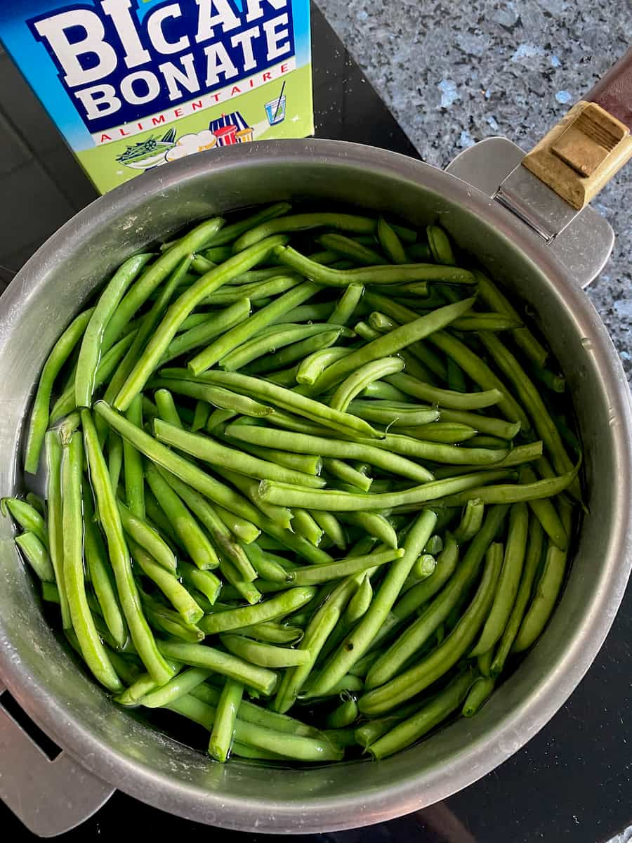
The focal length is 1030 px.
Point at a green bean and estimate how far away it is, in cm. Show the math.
Pixel: (121, 553)
Endpoints: (83, 409), (156, 680)
Size in pixels = √((156 - 83)² + (680 - 409)²) = 281 px
Real size ≈ 11.0 cm
Depth = focal length · real size / size in pixels = 1030 · 11.0 / 281 = 40.3 cm
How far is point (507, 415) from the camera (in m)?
0.437
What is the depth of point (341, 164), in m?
0.415
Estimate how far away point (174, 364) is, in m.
0.453
